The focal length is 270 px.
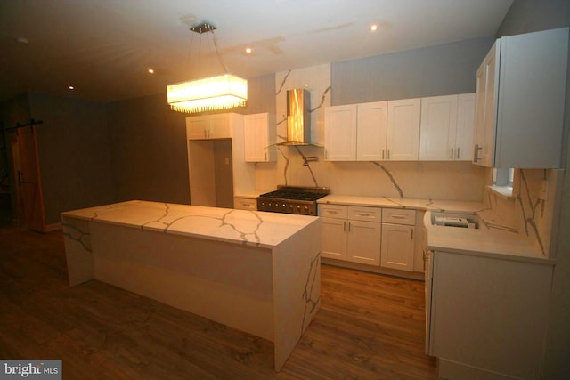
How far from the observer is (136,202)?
3.39 meters

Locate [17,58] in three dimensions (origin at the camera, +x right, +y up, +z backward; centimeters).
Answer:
(-332, 164, -337)

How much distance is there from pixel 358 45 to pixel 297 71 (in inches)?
41.9

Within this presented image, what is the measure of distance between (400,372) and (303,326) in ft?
2.42

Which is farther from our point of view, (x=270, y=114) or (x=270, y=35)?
(x=270, y=114)

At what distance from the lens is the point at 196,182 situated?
4.61 m

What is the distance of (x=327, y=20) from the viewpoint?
8.25ft

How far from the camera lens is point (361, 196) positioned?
12.1 ft

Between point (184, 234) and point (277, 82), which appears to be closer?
point (184, 234)

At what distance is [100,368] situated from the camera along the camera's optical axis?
1.86 meters

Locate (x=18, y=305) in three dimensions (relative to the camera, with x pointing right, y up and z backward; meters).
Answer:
(-2.62, -1.14, -2.66)

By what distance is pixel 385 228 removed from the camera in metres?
3.12

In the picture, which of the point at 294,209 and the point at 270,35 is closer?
the point at 270,35

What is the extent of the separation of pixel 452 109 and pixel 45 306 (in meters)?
4.59

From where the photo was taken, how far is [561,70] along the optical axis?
1455 mm

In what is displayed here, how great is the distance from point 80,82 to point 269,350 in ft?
16.5

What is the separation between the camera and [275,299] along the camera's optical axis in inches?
68.5

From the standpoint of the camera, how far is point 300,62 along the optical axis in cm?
370

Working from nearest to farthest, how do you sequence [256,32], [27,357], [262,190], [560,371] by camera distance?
1. [560,371]
2. [27,357]
3. [256,32]
4. [262,190]

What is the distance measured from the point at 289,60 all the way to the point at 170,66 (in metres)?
1.63

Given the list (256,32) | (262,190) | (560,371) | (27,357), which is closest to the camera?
(560,371)

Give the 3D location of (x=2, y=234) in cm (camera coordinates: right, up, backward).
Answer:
(-545, -86, -523)

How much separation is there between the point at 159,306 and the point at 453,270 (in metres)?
2.53
